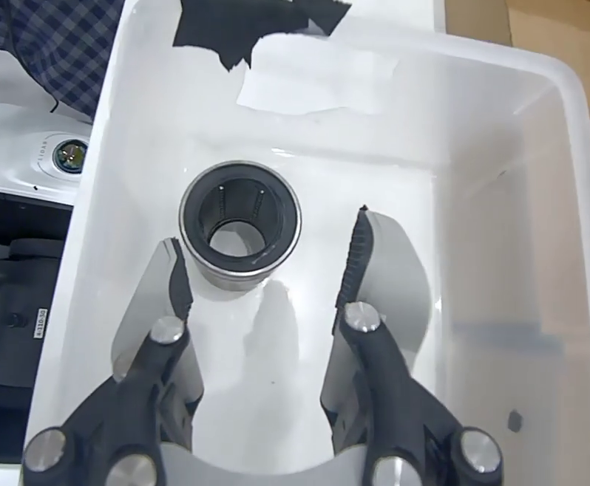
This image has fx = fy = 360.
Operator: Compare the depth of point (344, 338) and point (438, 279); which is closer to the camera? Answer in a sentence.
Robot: Point (344, 338) is closer to the camera.
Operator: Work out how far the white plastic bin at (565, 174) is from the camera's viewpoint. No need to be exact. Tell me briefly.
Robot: Maybe 15 centimetres.
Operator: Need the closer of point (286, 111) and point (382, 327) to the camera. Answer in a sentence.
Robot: Point (382, 327) is in front.
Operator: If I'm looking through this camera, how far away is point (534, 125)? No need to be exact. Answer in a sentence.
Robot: It's 17 centimetres away.
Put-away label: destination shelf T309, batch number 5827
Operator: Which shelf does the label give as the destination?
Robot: T309
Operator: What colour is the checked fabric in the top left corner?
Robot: Dark blue and black
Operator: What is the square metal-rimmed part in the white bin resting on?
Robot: The metal-rimmed part is round, not square, and it rests on the bottom of the bin.
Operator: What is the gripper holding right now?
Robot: Nothing
